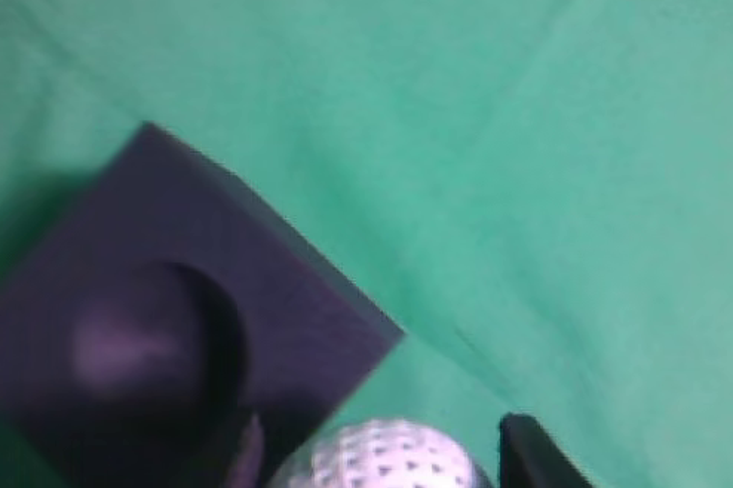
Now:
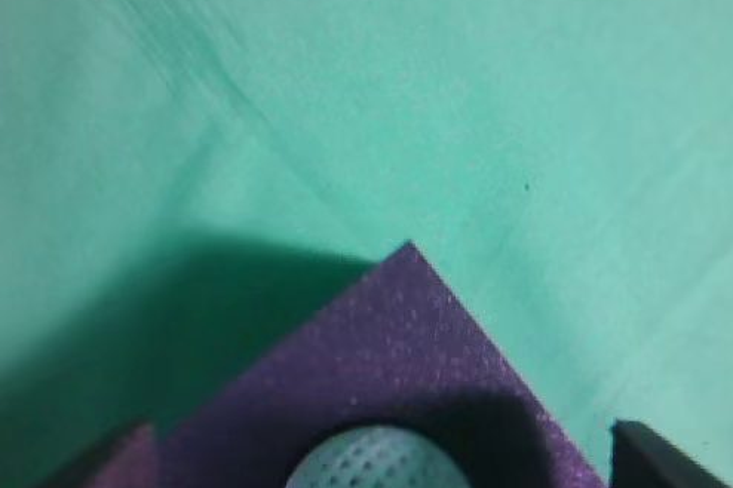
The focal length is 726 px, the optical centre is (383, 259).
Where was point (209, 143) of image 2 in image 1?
[44, 97]
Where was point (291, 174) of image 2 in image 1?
[117, 113]
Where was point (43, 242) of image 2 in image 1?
out of view
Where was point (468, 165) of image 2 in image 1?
[263, 83]
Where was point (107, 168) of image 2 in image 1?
out of view
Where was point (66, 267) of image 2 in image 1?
out of view
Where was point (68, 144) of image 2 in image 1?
out of view
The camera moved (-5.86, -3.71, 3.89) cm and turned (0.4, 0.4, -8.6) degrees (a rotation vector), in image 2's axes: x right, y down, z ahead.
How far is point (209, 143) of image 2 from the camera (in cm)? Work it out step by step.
Same point in image 1: (44, 97)
Lens distortion: small
With the camera's turn undone = (44, 97) rotated by (-0.4, -0.4, 8.6) degrees = (66, 53)
Disparity in x = 66 − 209 = -143 px
Pixels from centre = 66 − 383 = -317 px
Depth = (focal length × move right − pixels from centre × move ahead) ÷ disparity = (726 × (-5.86) − (-317) × 3.89) ÷ (-143) = (-4254.36 − (-1233.13)) ÷ (-143) = -3021.23 ÷ (-143) = 21.1 cm
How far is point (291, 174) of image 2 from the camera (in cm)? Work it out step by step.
Same point in image 1: (117, 113)
Lens distortion: small
With the camera's turn undone = (117, 113) rotated by (-0.4, -0.4, 8.6) degrees = (136, 79)
Disparity in x = 136 − 291 = -155 px
Pixels from centre = 136 − 383 = -247 px
Depth = (focal length × move right − pixels from centre × move ahead) ÷ disparity = (726 × (-5.86) − (-247) × 3.89) ÷ (-155) = (-4254.36 − (-960.83)) ÷ (-155) = -3293.53 ÷ (-155) = 21.2 cm
